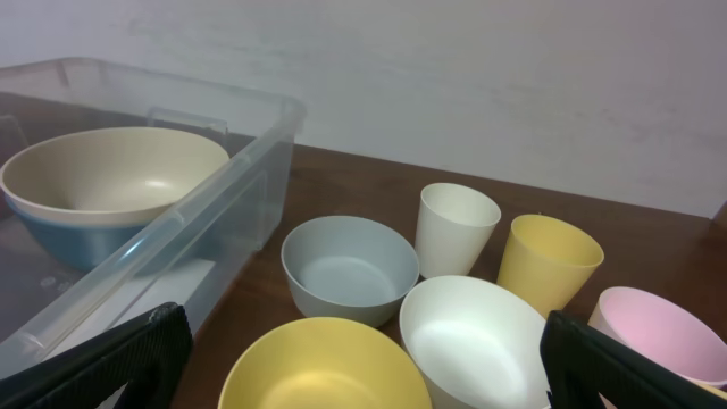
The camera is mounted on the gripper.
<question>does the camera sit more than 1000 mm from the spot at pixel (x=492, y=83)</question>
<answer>No</answer>
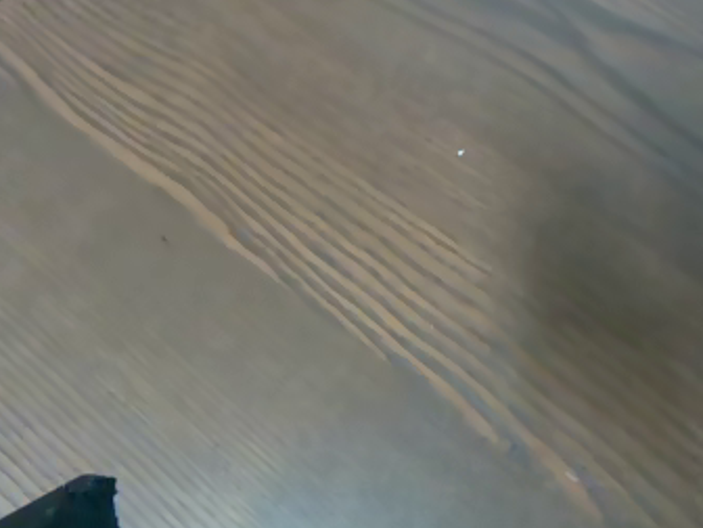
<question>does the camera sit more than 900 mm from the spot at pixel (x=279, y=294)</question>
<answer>No</answer>
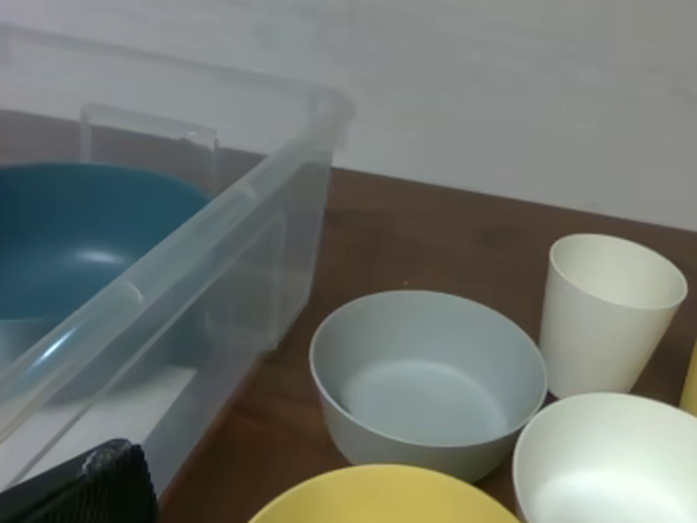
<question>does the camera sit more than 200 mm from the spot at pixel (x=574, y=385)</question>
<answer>Yes</answer>
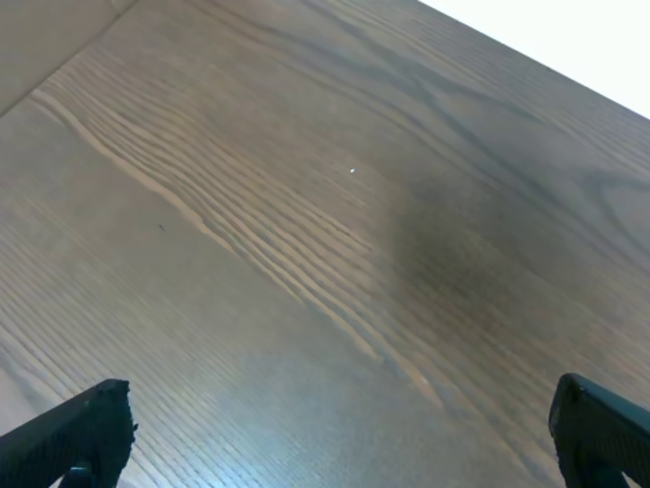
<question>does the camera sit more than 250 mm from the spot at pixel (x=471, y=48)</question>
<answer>Yes</answer>
